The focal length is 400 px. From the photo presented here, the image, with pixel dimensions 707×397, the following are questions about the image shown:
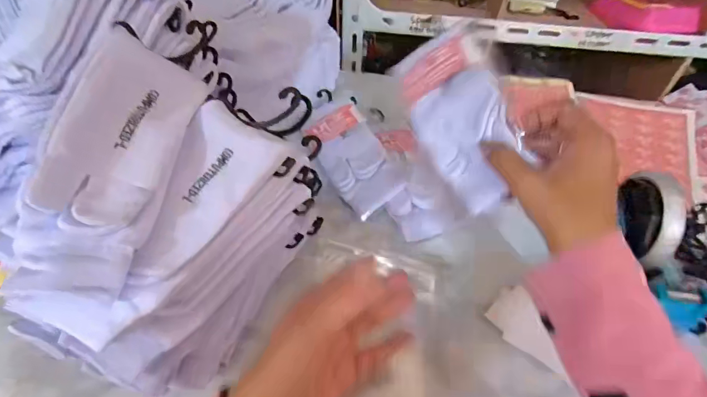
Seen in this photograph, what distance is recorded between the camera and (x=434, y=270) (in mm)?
421

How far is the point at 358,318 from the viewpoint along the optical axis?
27.3cm

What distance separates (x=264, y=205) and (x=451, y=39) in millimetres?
226

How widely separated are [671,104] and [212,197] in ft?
2.134

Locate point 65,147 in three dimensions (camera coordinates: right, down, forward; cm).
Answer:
(-18.4, -3.3, 25.7)

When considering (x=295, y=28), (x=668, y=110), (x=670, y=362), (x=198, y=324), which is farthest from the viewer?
(x=668, y=110)

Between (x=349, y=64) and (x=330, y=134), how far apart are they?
25.5 centimetres

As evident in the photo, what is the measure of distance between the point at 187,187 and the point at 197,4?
0.727 feet

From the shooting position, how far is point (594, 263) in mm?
245

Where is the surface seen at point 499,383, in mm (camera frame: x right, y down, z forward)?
(124, 158, 344)

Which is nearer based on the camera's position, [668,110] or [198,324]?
[198,324]

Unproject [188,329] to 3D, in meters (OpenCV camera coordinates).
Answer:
(-0.119, 0.096, 0.293)

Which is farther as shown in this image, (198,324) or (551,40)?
(551,40)

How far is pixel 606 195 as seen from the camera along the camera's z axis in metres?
0.260

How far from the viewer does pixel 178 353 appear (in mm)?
292

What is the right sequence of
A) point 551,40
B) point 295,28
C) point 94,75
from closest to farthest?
point 94,75
point 295,28
point 551,40

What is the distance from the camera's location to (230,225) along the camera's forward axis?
11.44 inches

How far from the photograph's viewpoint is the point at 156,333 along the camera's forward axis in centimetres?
28.0

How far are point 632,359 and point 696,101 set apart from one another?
53.3 centimetres

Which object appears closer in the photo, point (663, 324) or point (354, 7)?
point (663, 324)

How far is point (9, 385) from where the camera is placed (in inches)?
13.11

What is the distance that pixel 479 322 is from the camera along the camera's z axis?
0.385m

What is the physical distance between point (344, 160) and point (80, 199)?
27.9 centimetres
